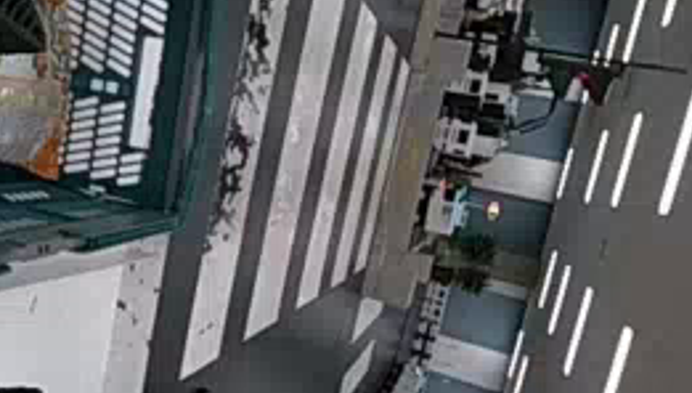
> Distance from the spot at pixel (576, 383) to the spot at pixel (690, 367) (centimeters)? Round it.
354 centimeters
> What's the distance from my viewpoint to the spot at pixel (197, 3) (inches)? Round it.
17 inches
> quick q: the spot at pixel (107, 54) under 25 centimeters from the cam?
no
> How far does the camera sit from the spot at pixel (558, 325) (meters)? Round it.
9.96 meters
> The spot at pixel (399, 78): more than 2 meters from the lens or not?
yes
